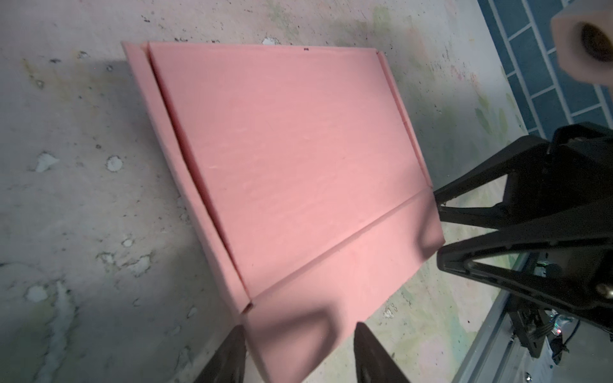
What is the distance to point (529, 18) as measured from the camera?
0.441 metres

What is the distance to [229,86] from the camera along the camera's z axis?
0.320ft

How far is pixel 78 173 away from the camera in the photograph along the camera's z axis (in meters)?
0.099

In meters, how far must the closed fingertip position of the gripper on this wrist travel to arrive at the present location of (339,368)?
0.074

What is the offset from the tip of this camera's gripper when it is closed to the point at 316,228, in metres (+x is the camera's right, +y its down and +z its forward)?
(0.010, -0.042, 0.011)

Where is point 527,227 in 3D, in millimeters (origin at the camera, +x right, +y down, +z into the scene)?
(115, 8, 107)

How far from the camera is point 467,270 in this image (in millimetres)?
129

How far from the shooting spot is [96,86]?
10.8 centimetres

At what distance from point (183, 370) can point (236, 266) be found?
0.209 ft

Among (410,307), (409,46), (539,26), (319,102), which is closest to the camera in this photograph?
(319,102)

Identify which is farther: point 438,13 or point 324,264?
point 438,13

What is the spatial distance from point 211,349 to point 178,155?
0.091 m

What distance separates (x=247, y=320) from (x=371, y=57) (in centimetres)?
17.0

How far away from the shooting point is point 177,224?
114 millimetres

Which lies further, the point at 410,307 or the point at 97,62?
the point at 410,307

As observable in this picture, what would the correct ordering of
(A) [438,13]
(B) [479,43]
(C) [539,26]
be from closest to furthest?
1. (A) [438,13]
2. (B) [479,43]
3. (C) [539,26]

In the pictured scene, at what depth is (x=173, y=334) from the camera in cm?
10.5

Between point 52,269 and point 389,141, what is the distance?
18.5 cm

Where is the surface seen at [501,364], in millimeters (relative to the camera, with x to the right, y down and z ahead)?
(231, 163, 242)

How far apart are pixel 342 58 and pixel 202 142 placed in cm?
10.5

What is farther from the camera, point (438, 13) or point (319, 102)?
point (438, 13)

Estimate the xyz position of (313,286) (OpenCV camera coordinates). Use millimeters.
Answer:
(7, 33, 98)

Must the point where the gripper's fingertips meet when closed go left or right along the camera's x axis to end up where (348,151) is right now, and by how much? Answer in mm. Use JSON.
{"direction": "right", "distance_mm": 30}

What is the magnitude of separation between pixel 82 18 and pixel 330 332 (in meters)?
0.191

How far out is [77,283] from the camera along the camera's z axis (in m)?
0.092

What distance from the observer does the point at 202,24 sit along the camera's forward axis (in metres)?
0.141

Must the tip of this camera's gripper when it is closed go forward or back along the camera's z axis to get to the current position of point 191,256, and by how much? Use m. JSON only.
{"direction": "forward", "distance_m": 0.020}
